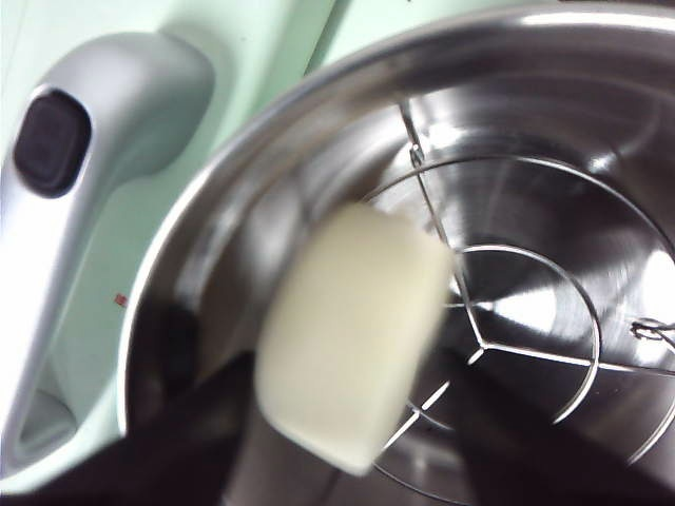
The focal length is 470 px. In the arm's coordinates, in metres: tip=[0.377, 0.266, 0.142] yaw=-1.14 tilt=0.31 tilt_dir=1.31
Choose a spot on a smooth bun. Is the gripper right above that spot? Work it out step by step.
Smooth bun: pixel (354, 331)
Where the gripper would land: (349, 365)
Error right in the image ≈ 0.005 m
Error up in the image ≈ 0.016 m
Image right, in the arm's axes = (cos(yaw), sin(yaw)) = (cos(-1.14), sin(-1.14)) = (0.418, -0.909)
Image up, in the arm's axes = (-sin(yaw), cos(yaw)) = (0.909, 0.418)
Move = error right · image right + error up · image up = 0.005 · (0.418, -0.909) + 0.016 · (0.909, 0.418) = (0.017, 0.002) m
Target = tip + move = (0.377, 0.266) + (0.017, 0.002) = (0.394, 0.268) m
Distance to move = √(0.017² + 0.002²) = 0.017 m
Lined up (within 0.02 m)? 0.017 < 0.02, so yes
